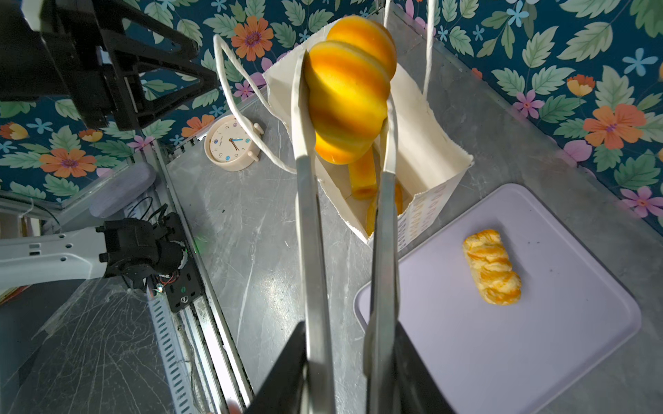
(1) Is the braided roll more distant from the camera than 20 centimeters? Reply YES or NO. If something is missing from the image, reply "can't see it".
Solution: YES
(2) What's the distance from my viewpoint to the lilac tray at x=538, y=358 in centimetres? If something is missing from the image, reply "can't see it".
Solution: 36.2 centimeters
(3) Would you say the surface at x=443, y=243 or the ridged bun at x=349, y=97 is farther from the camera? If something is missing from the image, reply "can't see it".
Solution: the surface at x=443, y=243
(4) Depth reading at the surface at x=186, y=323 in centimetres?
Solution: 46.1 centimeters
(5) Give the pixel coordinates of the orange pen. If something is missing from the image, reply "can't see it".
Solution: can't see it
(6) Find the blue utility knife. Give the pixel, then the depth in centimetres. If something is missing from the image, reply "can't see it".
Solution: can't see it
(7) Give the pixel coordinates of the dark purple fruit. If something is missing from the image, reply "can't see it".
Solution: can't see it
